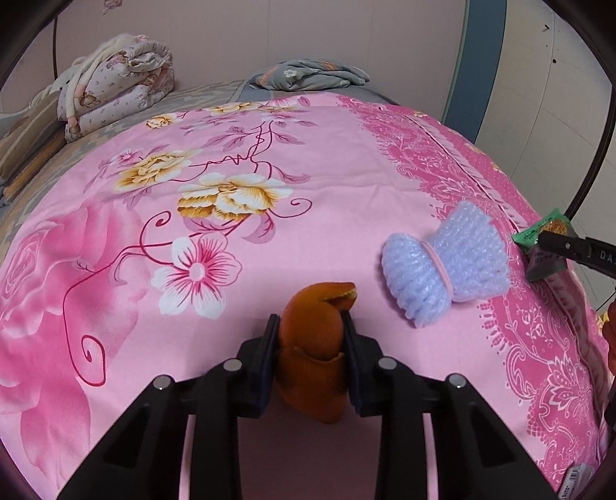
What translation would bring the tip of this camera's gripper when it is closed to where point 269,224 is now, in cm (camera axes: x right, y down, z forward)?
(-2.7, -6.1, 3.6)

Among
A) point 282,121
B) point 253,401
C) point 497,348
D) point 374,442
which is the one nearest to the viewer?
point 253,401

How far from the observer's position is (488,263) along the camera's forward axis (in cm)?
10.1

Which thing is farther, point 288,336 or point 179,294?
point 179,294

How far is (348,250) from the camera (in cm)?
15.5

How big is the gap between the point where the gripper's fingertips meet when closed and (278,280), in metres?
0.031

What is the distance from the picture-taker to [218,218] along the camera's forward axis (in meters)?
0.167

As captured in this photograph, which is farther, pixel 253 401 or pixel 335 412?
pixel 335 412

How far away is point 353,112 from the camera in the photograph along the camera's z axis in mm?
385

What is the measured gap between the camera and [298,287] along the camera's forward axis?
139 mm

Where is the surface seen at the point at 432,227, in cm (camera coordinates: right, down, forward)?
(10.3, -2.9, 17.5)

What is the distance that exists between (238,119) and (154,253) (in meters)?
0.300

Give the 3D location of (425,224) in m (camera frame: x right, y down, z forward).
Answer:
(0.097, -0.030, 0.176)

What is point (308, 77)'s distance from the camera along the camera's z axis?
72.3cm

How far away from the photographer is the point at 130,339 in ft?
0.351

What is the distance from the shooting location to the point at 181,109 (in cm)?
65.2

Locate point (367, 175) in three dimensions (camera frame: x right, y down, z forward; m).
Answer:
(0.060, -0.087, 0.223)

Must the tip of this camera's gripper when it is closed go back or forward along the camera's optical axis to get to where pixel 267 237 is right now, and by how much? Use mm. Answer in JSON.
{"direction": "forward", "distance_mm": 29}

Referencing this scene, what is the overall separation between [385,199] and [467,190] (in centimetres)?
13.6

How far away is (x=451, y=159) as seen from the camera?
0.287 m

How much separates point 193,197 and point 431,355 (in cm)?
21.2

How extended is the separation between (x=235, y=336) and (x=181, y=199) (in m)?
0.133

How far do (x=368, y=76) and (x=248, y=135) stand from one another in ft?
4.078

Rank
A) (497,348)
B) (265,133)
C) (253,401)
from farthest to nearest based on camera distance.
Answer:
(265,133), (497,348), (253,401)

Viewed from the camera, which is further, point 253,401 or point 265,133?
point 265,133

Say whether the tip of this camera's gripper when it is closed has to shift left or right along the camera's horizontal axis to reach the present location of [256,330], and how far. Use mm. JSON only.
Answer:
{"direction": "left", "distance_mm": 28}

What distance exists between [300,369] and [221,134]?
12.76 inches
